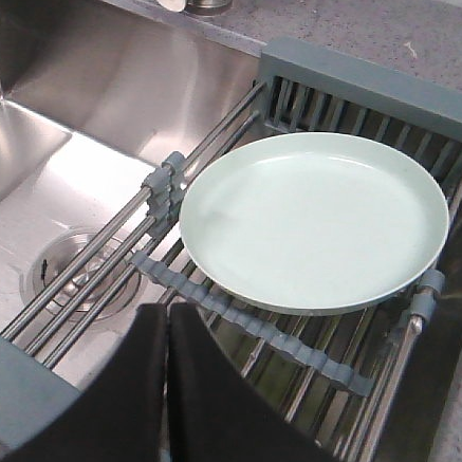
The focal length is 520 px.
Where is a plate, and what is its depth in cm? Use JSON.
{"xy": [312, 222], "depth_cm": 39.7}
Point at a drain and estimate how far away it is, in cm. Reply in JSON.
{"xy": [54, 259], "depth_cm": 56.4}
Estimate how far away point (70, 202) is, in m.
0.619
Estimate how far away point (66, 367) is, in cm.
48.0
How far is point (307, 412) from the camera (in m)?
0.328
